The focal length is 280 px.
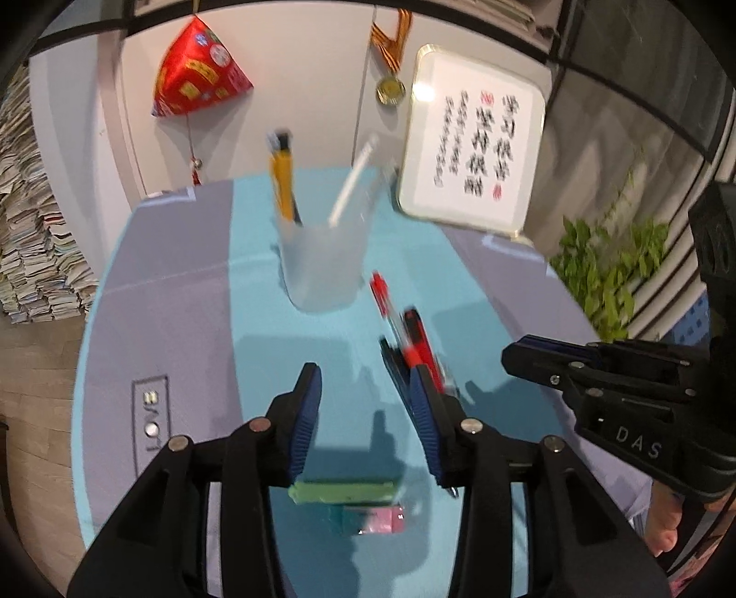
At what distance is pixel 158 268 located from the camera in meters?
0.243

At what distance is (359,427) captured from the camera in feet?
0.615

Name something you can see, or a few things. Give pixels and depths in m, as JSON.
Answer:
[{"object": "frosted cup", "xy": [320, 262], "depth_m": 0.197}, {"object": "pink eraser", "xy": [375, 520], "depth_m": 0.137}, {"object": "green eraser", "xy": [343, 492], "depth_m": 0.149}, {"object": "table", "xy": [184, 285], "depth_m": 0.236}]

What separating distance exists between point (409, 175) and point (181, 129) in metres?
0.496

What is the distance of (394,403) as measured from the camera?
0.664ft

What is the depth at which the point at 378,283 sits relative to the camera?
0.267 meters

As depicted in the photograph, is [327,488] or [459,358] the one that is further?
[459,358]

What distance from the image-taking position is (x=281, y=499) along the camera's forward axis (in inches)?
5.69

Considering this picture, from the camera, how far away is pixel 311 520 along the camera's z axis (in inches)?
5.46

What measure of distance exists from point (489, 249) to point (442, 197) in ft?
0.299

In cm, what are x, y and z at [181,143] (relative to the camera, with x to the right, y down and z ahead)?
(-40.5, -33.8, 43.6)

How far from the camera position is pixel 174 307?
8.66 inches

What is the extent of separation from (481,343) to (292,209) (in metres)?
0.199

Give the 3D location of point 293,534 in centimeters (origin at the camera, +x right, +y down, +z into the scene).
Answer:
(-4.9, 15.1, 13.0)

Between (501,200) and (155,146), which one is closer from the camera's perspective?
(501,200)

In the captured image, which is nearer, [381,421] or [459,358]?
[381,421]

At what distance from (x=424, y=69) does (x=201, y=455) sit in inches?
16.03

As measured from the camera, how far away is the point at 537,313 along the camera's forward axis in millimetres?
283
